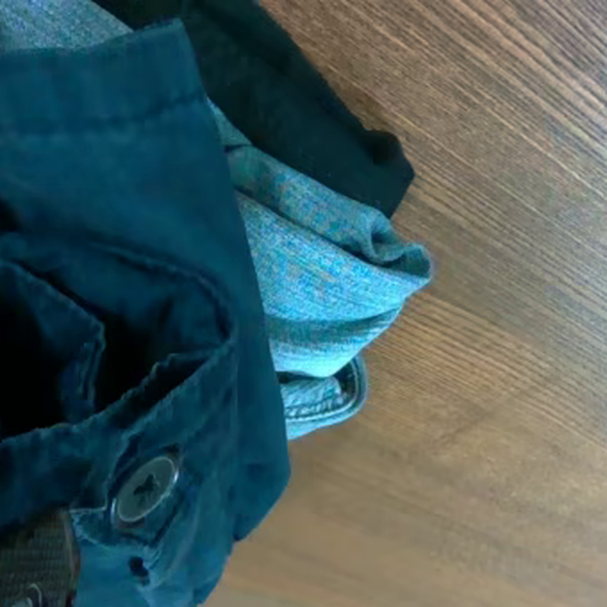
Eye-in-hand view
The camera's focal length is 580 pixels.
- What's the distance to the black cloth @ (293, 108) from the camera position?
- Approx. 14.8 cm.
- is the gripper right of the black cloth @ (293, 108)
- Yes.
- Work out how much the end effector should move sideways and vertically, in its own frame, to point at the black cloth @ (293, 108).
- 1.9 cm to the left; 5.9 cm up.
